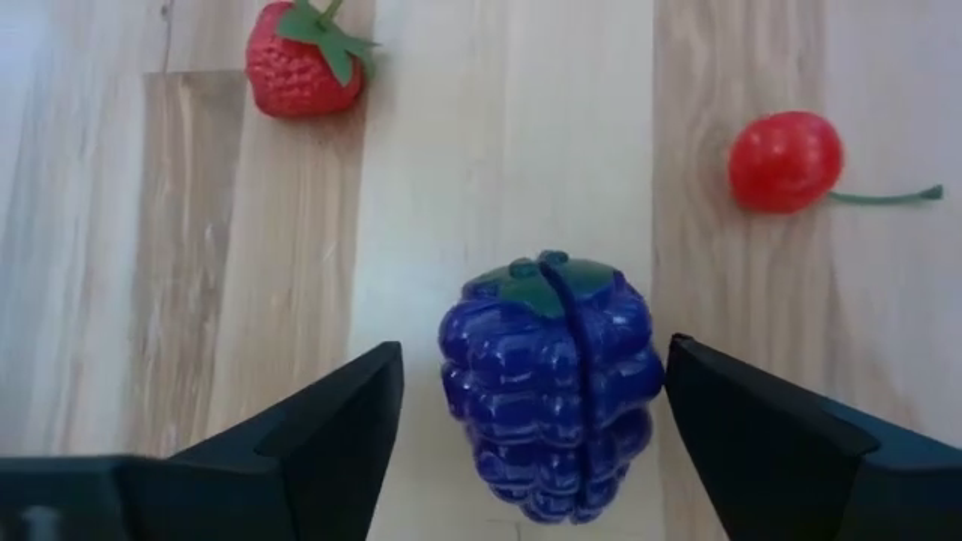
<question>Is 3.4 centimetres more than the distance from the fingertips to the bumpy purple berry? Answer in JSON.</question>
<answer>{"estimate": true}</answer>
